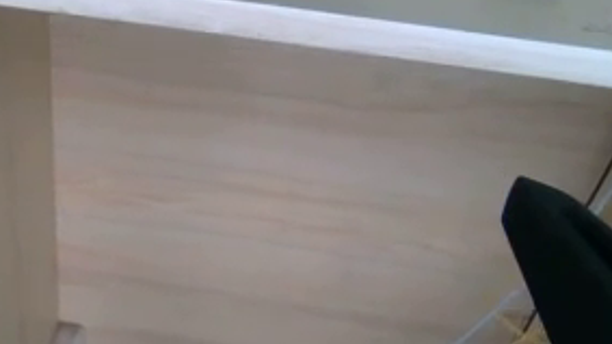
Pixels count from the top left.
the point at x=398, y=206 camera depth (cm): 96.6
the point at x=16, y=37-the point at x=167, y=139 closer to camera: point at x=16, y=37
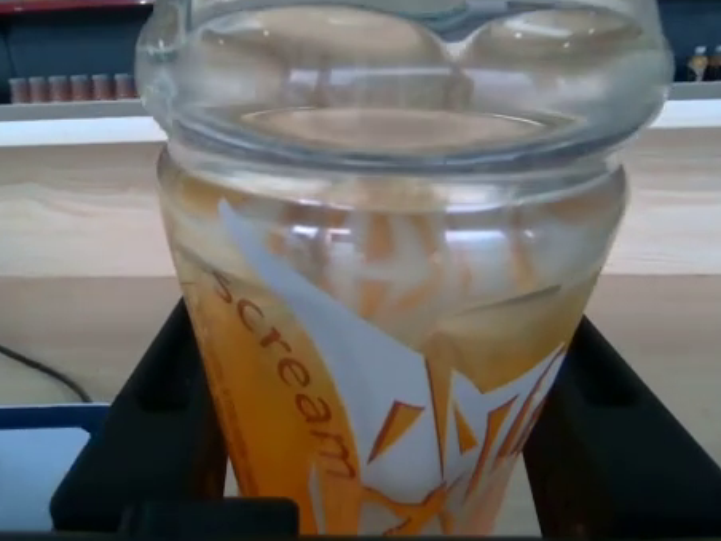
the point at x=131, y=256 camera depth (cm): 48.0
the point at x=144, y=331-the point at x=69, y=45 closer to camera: point at x=144, y=331
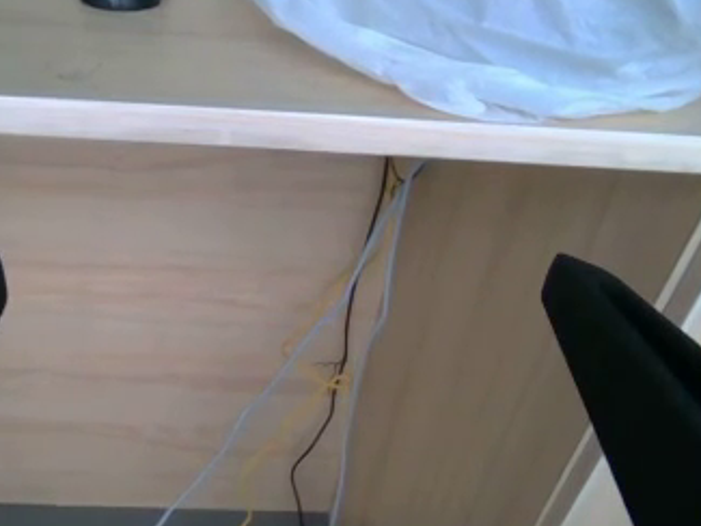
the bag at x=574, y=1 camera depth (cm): 30.9
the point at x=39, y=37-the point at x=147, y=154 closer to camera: point at x=39, y=37
